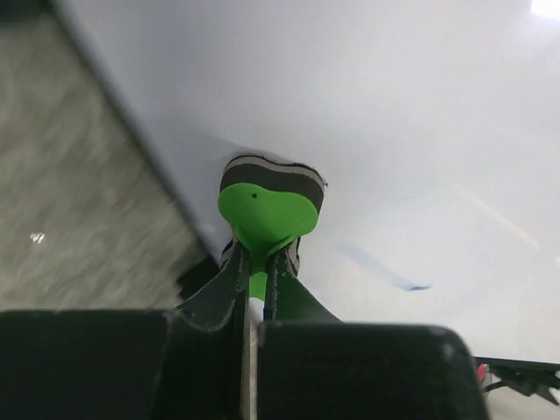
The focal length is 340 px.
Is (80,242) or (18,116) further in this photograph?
(80,242)

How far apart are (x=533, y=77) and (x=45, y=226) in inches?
7.40

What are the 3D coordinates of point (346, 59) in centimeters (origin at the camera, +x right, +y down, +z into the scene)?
(2.1, -4.8, 10.7)

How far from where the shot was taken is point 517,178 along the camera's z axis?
0.403ft

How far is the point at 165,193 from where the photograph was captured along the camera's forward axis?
0.578 ft

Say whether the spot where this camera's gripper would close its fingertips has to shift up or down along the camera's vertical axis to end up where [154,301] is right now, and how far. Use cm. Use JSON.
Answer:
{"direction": "down", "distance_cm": 3.3}

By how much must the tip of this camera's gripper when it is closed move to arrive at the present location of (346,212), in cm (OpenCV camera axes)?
(3.5, -1.8, 0.0)

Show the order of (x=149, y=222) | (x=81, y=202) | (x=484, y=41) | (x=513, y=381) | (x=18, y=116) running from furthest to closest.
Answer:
(x=513, y=381), (x=149, y=222), (x=81, y=202), (x=18, y=116), (x=484, y=41)

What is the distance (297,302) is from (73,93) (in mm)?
124

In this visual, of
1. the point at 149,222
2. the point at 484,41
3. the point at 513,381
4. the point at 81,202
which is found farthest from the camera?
the point at 513,381

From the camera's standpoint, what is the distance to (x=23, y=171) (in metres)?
0.14

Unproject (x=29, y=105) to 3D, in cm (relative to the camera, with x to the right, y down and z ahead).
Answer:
(-9.6, -4.1, 13.0)

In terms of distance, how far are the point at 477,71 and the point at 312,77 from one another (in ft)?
0.16

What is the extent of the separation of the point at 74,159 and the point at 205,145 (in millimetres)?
58

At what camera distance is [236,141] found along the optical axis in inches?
5.27

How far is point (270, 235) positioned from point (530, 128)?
0.312ft

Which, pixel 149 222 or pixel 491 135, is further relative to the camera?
pixel 149 222

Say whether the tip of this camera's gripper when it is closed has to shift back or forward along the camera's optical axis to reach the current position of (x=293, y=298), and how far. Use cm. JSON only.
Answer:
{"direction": "back", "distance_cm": 6.2}

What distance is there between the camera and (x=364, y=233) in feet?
0.52

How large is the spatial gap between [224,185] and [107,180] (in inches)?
2.58

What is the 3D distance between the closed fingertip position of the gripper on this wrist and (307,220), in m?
0.03

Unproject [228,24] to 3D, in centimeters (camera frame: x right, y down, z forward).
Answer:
(-1.6, -6.0, 10.8)

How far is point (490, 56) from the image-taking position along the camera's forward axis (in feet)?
0.32

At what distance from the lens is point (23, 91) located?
0.13 m

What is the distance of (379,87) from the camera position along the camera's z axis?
11.1 centimetres

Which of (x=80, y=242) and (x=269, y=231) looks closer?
(x=269, y=231)

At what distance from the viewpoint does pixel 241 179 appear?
0.12 meters
